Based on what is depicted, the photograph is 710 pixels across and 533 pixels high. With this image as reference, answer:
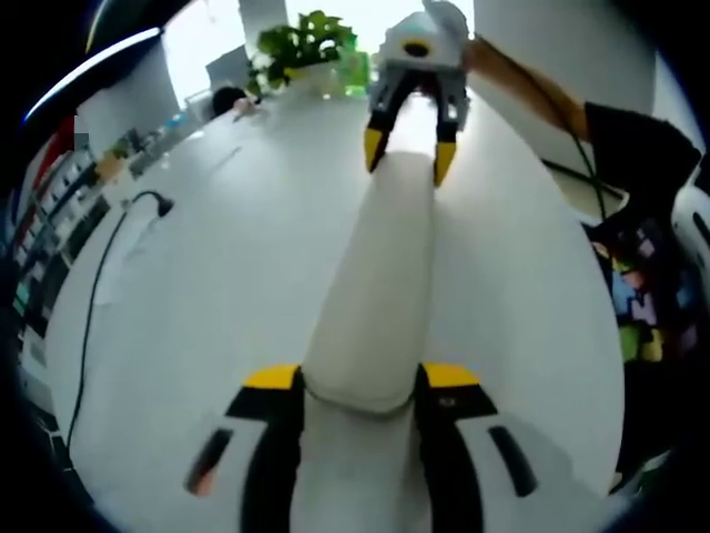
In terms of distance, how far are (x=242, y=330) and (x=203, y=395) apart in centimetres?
6.0

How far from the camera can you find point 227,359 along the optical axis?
132 mm

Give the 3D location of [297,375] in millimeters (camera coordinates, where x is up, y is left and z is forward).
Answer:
(-52, 29, 96)

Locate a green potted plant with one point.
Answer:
[300, 46]

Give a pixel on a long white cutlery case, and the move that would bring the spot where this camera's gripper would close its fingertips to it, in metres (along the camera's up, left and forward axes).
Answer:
(378, 290), offset (0.037, -0.012, -0.005)

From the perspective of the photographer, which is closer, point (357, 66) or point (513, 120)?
point (357, 66)

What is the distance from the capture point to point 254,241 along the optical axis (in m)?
0.20

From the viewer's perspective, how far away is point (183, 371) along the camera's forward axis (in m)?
0.12

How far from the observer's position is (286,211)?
0.23 metres

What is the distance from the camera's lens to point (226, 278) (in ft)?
0.58

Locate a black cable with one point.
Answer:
[101,268]

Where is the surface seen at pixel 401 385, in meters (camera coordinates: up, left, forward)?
(-0.053, -0.017, 0.090)

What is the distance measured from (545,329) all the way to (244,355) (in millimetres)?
211

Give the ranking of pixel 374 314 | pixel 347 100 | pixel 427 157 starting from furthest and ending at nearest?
1. pixel 347 100
2. pixel 427 157
3. pixel 374 314

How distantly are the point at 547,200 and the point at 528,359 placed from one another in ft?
0.68

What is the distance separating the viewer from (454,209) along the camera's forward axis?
0.674 ft

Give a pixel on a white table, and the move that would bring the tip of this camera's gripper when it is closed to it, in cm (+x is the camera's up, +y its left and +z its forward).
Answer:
(211, 279), offset (3.6, 13.3, 5.4)

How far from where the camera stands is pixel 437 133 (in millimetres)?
196

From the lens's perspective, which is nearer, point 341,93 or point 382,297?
point 382,297

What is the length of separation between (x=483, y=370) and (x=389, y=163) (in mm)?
189

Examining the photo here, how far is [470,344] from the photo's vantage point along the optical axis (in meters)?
0.13
